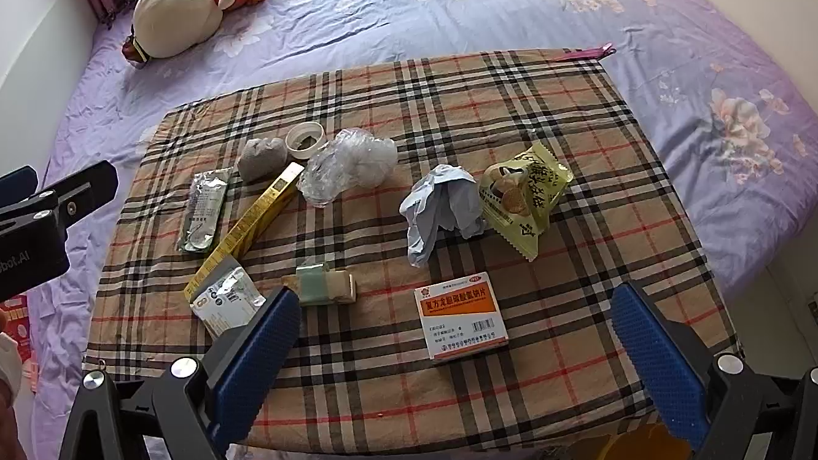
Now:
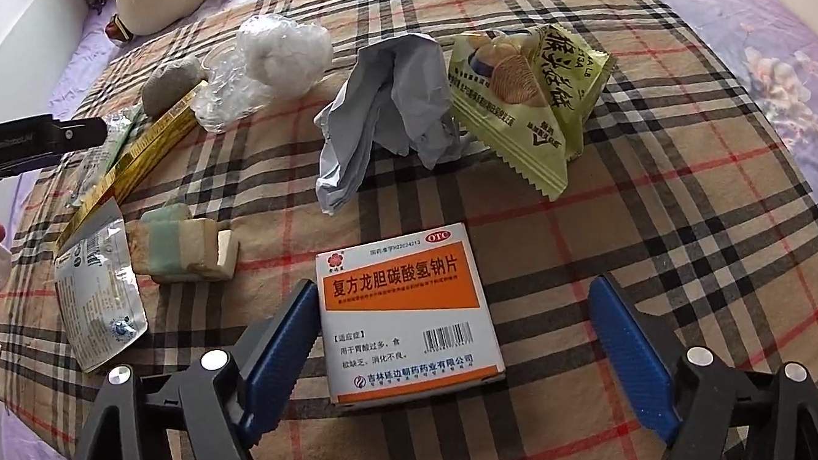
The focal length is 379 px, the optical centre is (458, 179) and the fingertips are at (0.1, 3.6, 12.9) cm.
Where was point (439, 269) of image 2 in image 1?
[477, 294]
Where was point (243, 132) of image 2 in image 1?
[338, 207]
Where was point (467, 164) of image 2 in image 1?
[486, 235]
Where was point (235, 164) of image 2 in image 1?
[338, 229]
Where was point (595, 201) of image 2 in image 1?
[554, 257]
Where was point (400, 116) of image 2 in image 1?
[454, 217]
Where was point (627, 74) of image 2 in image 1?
[583, 170]
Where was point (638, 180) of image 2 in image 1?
[579, 244]
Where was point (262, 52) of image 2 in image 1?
[355, 160]
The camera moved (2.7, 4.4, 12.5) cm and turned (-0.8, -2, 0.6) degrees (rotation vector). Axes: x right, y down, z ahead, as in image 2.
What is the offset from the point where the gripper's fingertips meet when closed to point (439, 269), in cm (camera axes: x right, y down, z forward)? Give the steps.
Same point in image 1: (477, 294)
Lens distortion: small
Without the rotation = (477, 294) rotated by (0.8, 2, -0.6) degrees = (491, 288)
Shift in x = 491 - 439 = 52 px
Pixels from centre = 491 - 458 = 33 px
Depth = (focal length * move right - pixels from centre * move ahead) / shift = (379 * 2.7 - 33 * 12.5) / 52 = (1023.3 - 412.5) / 52 = 610.8 / 52 = 11.7 cm
Right of the camera = (x - centre x) * depth / focal length = (439 - 458) * 11.7 / 379 = -0.6 cm
Down from the camera = (y - centre y) * depth / focal length = (269 - 179) * 11.7 / 379 = 2.8 cm
From the fingertips = (right, down, depth) - fingertips = (-0.6, 2.8, 11.7) - (0.1, 3.6, 12.9) = (-0.7, -0.8, -1.2) cm
Between the fingers? maybe
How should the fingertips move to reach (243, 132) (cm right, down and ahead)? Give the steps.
Same point in image 1: (338, 207)
Lens distortion: too large to triangulate
Depth ≈ 17.8 cm
Right of the camera ≈ -11.5 cm
Down from the camera ≈ -2.5 cm
From the fingertips = (right, down, depth) - fingertips = (-11.5, -2.5, 17.8) - (0.1, 3.6, 12.9) = (-11.6, -6.1, 4.9) cm
Between the fingers? no
